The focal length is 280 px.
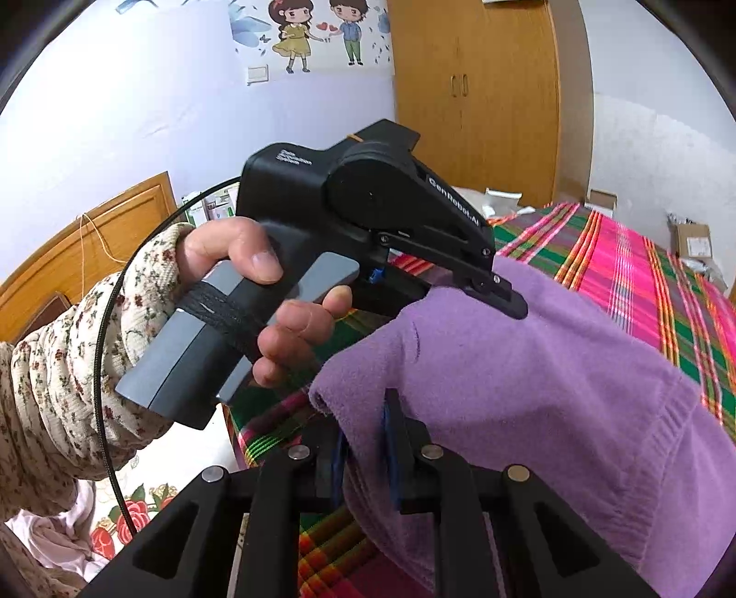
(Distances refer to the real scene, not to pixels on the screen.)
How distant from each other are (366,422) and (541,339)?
0.376 ft

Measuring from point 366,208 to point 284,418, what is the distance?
125mm

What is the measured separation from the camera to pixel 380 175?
0.10m

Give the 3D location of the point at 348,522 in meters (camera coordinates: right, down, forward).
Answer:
(-0.008, 0.094, 0.108)

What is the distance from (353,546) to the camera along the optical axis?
98 millimetres

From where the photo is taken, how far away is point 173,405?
8.4 cm

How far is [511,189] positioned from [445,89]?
1.642ft

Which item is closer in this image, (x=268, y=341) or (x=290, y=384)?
(x=268, y=341)

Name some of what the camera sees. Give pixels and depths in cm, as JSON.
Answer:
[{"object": "purple sweater", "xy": [529, 368], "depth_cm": 13.1}]

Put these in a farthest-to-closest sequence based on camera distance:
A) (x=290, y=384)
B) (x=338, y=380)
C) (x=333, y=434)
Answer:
(x=290, y=384) → (x=338, y=380) → (x=333, y=434)

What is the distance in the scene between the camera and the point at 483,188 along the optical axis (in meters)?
0.96

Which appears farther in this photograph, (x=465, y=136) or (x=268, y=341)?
(x=465, y=136)

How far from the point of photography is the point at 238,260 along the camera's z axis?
105mm

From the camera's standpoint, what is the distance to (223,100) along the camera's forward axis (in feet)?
2.32

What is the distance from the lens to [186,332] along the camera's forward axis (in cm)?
9.3

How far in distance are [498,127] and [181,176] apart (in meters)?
1.18

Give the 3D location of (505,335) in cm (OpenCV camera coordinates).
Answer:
(8.1, 0.7, 14.8)

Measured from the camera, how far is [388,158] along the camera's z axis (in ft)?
0.33
